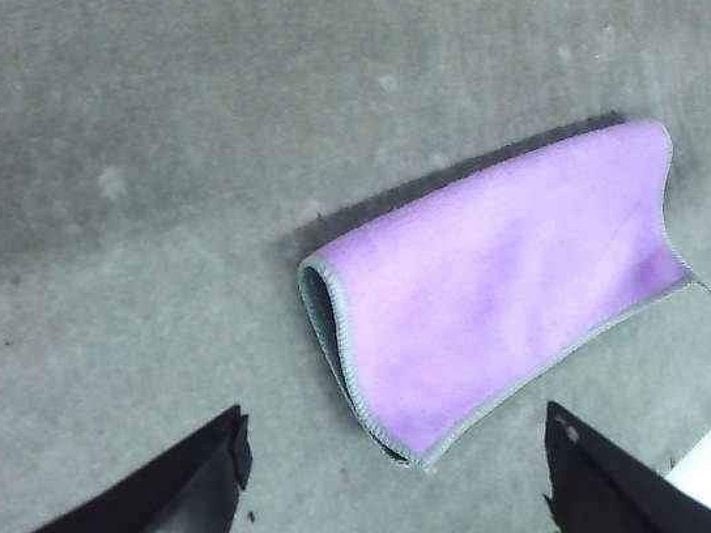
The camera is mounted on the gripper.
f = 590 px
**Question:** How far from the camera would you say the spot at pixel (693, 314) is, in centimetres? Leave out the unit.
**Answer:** 43.0

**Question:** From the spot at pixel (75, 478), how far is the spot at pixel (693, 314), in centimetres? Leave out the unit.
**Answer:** 41.4

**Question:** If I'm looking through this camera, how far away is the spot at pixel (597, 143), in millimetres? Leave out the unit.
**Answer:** 321

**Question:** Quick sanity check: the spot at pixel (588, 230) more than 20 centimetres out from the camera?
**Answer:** Yes

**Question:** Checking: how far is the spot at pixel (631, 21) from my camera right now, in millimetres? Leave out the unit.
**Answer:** 376

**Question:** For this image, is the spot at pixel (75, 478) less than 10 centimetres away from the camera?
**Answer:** No

